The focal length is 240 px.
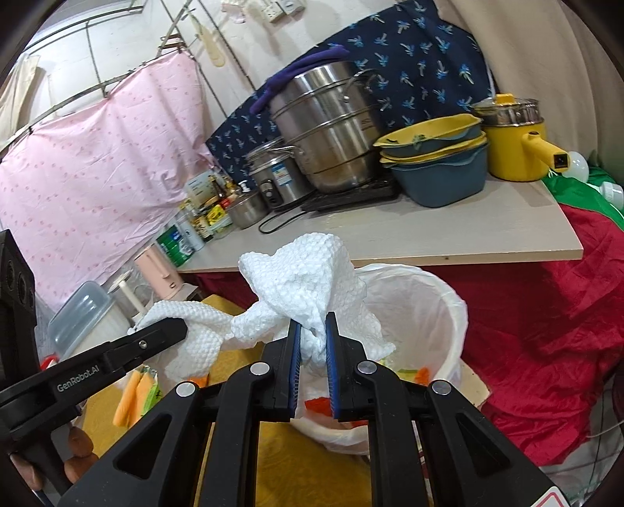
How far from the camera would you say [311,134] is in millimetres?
508

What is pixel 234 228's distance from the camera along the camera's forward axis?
1075 millimetres

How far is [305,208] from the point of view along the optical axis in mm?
664

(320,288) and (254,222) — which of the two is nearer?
(320,288)

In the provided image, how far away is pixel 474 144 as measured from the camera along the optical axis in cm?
30.9

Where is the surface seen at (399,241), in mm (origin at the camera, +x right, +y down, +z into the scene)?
(140, -33, 377)

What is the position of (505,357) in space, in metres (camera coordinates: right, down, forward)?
(0.485, 0.241, 0.431)

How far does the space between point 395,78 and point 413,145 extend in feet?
1.772

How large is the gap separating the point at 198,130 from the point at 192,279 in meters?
0.872

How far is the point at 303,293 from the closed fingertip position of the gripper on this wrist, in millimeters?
28

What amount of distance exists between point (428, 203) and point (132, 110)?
147.3 cm

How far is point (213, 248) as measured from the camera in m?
0.986

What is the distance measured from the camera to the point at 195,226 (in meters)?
1.126

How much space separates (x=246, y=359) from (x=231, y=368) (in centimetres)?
3.0

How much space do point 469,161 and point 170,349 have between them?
1.529ft

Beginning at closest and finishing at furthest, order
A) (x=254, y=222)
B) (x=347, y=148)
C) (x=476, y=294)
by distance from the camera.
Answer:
1. (x=476, y=294)
2. (x=347, y=148)
3. (x=254, y=222)

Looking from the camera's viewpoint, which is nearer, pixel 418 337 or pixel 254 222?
pixel 418 337

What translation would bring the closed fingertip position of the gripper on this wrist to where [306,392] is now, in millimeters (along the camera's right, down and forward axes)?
(-6, 45, 7)

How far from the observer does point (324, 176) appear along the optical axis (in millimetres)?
586

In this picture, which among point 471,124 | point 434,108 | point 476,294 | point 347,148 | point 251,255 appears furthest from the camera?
point 434,108

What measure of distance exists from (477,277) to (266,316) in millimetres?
426

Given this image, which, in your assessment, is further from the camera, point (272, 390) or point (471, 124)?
point (471, 124)

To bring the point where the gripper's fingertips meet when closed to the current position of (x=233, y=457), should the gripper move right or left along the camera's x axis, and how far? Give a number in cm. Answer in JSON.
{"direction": "left", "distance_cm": 2.0}

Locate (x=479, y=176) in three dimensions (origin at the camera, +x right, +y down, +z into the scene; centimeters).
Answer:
(31.2, -16.1, 35.5)

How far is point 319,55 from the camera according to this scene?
0.405 metres

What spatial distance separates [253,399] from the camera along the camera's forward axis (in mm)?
64

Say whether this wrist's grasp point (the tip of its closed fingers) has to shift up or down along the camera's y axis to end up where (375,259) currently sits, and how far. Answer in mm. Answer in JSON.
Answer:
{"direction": "up", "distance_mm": 41}
